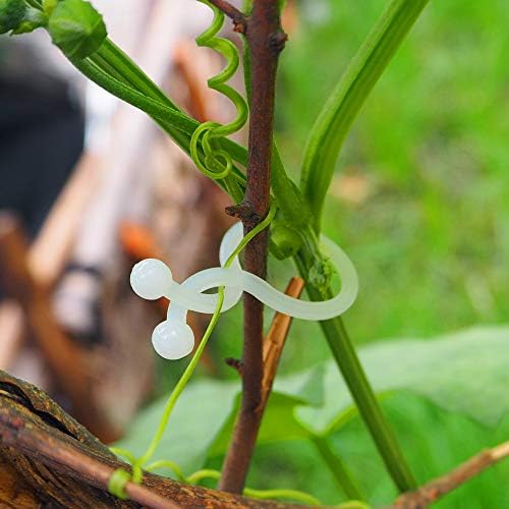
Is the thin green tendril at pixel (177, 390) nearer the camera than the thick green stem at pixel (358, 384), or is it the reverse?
thin green tendril
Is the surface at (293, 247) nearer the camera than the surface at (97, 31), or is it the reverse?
surface at (97, 31)
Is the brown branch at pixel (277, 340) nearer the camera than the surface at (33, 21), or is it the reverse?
surface at (33, 21)
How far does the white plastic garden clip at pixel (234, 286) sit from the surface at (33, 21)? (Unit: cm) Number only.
7.6
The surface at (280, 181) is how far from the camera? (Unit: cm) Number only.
32.2
